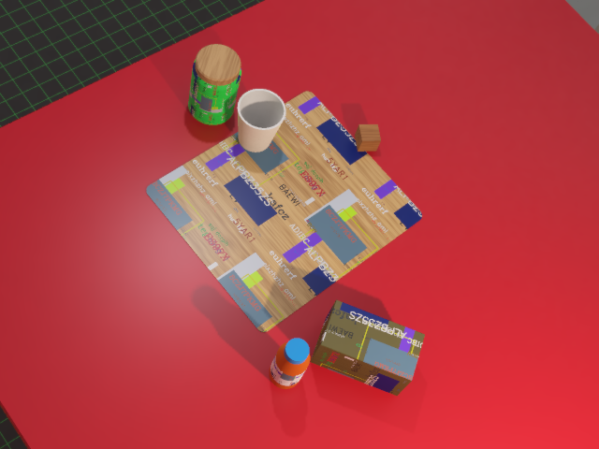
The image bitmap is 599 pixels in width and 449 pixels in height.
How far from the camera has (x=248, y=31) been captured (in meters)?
1.456

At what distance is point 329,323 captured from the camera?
117.8 centimetres

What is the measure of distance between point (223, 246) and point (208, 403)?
22.5 centimetres

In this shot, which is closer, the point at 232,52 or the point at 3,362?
the point at 3,362

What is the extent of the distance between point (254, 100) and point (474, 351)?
18.75 inches

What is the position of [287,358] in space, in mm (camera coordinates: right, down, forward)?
(-14, 166, 1126)

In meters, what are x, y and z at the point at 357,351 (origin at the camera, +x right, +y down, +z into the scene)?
(0.075, 0.162, 1.167)

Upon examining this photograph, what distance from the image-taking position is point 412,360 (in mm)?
1175

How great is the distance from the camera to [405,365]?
1.170 metres

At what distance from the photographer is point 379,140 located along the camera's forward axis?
136.9 centimetres

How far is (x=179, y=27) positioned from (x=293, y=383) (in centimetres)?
139.9

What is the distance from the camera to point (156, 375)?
1.180 m

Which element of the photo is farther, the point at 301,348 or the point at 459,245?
the point at 459,245

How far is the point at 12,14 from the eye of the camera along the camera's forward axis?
89.68 inches

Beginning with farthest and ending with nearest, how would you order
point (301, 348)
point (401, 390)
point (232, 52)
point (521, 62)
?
1. point (521, 62)
2. point (232, 52)
3. point (401, 390)
4. point (301, 348)

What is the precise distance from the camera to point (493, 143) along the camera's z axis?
1.442 metres

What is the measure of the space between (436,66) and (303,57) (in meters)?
0.221
